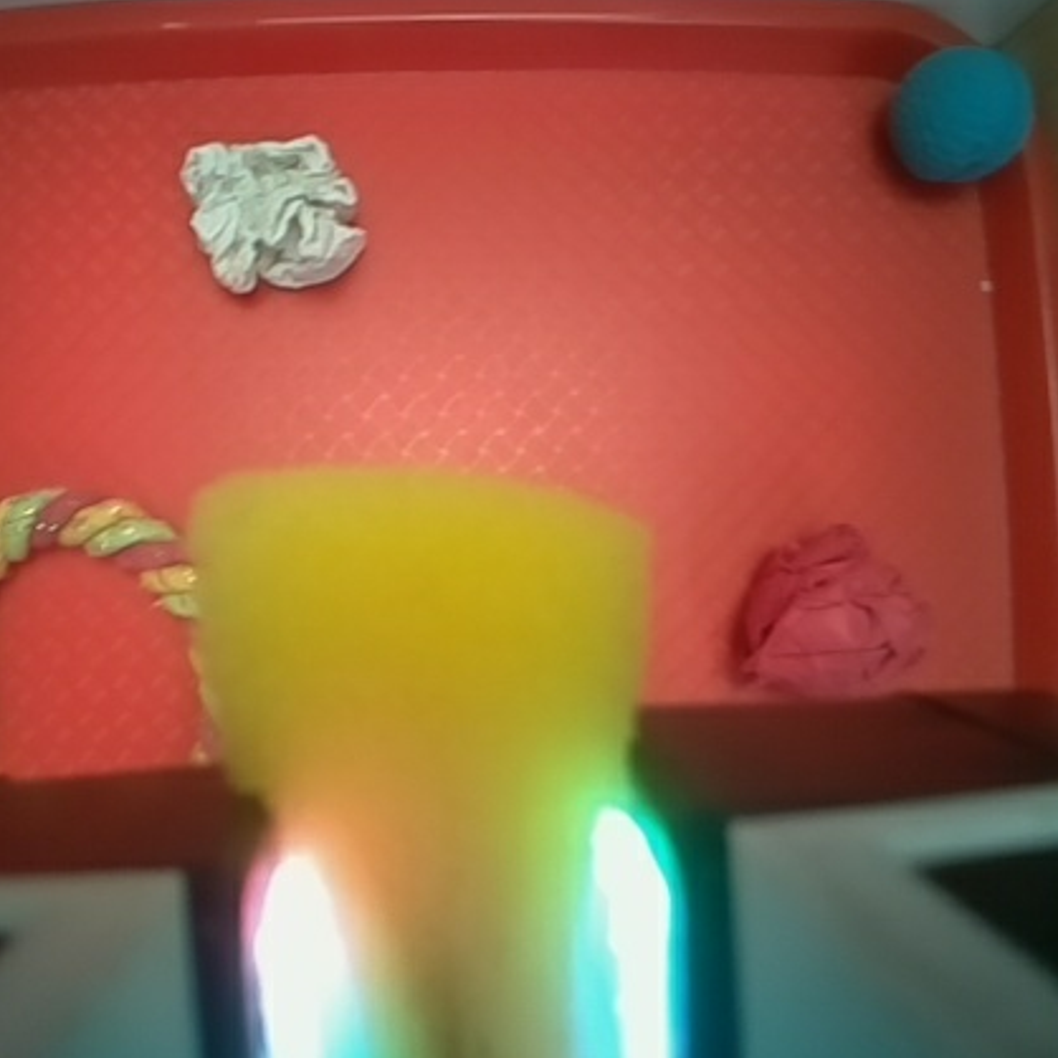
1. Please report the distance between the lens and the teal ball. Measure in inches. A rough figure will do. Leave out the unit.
9
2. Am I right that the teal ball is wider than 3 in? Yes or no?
no
